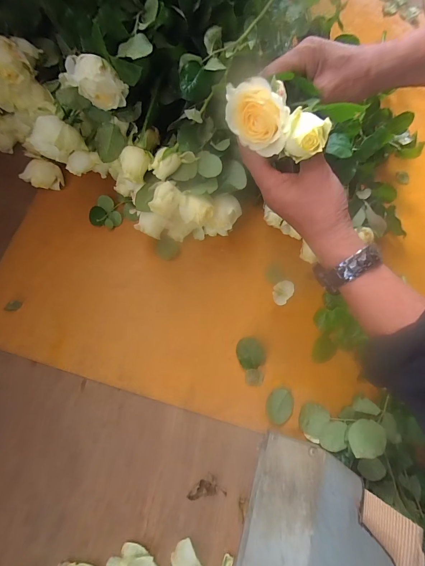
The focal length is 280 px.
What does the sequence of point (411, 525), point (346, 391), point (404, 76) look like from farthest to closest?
point (346, 391) > point (404, 76) > point (411, 525)

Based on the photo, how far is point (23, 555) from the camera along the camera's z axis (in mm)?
358

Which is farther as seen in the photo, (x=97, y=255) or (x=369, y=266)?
(x=97, y=255)

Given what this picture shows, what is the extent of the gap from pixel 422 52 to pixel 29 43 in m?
0.475

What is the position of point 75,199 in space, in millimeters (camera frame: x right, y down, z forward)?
(-231, -141, 468)

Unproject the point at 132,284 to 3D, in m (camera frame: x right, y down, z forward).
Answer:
(-0.129, 0.003, 0.447)

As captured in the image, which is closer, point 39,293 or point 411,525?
point 411,525

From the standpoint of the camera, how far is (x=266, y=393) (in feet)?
1.360

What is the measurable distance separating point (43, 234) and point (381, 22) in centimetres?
83.9

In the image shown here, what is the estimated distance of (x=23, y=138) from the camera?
1.577ft

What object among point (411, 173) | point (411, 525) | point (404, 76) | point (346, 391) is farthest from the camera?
point (411, 173)

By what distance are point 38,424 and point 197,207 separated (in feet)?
1.256

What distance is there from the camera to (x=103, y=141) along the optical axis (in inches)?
15.13

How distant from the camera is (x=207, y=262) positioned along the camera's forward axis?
0.465 meters

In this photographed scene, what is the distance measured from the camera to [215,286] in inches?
17.97

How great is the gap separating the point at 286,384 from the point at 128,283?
0.292 m

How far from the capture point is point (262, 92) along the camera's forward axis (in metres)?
0.243

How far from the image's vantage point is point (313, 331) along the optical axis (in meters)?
0.439

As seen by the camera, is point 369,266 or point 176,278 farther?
point 176,278

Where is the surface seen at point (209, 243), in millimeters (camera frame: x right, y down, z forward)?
(-5, -66, 470)

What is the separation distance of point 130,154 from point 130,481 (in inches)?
17.56

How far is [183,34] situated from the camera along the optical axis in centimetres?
38.5

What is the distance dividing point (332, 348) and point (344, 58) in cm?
36.7
